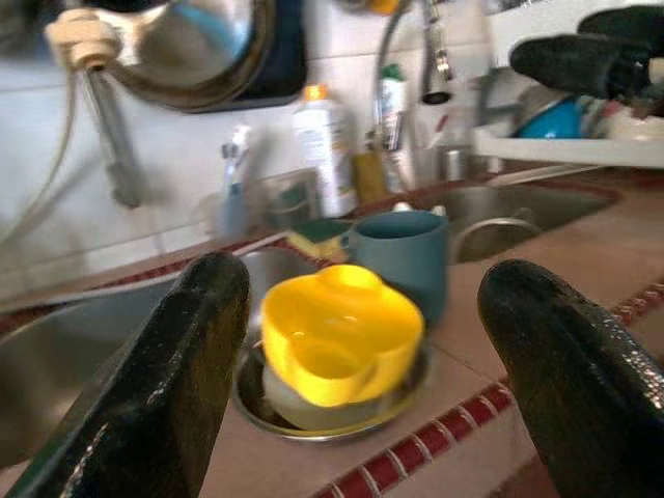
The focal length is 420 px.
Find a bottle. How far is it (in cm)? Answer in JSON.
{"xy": [319, 123], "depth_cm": 70.1}
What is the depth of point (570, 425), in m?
0.07
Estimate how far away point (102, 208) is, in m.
0.64
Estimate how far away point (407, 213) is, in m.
0.40
